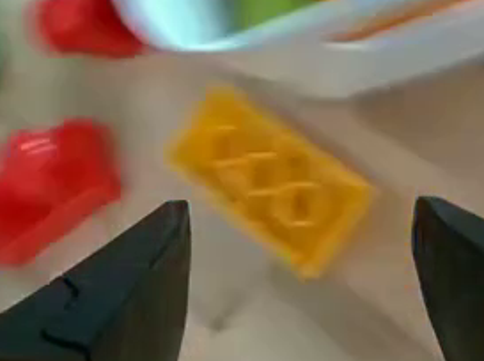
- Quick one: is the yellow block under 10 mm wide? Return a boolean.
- false
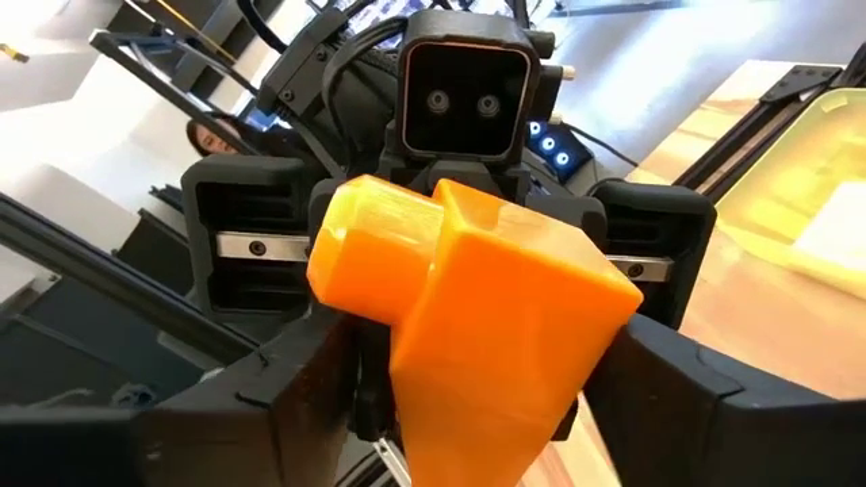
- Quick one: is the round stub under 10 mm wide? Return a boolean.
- false
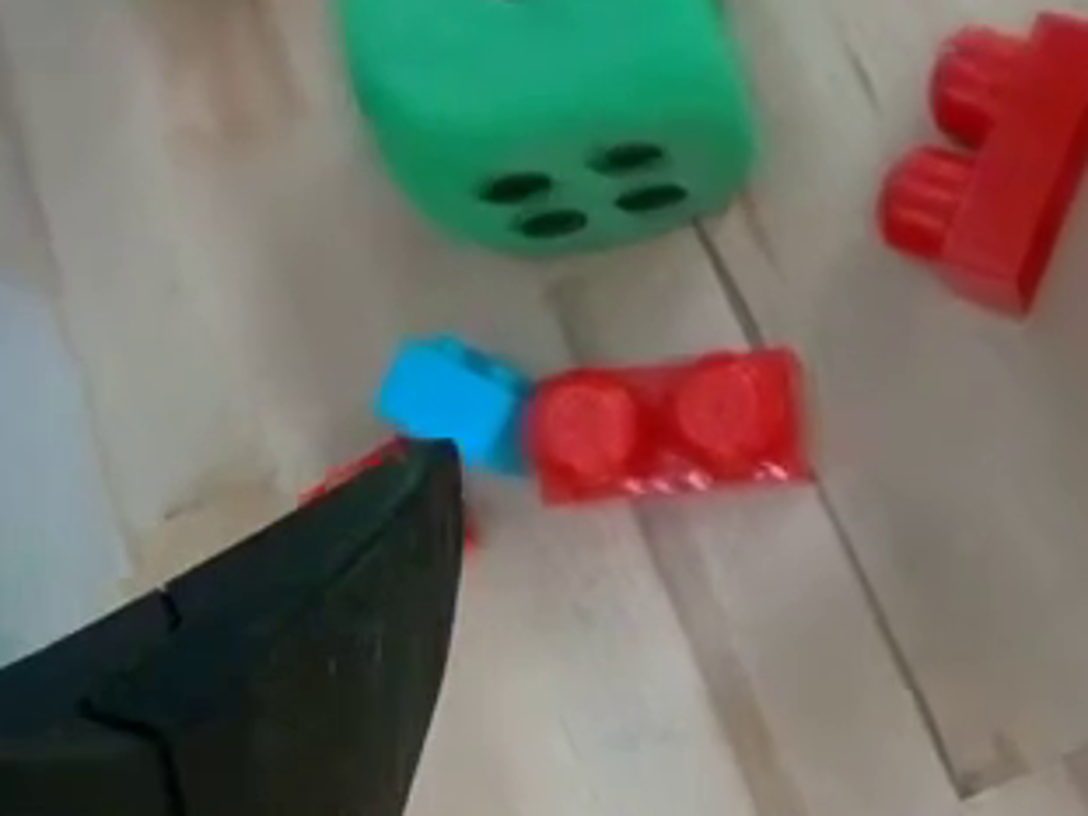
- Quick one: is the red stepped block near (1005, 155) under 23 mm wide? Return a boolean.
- false
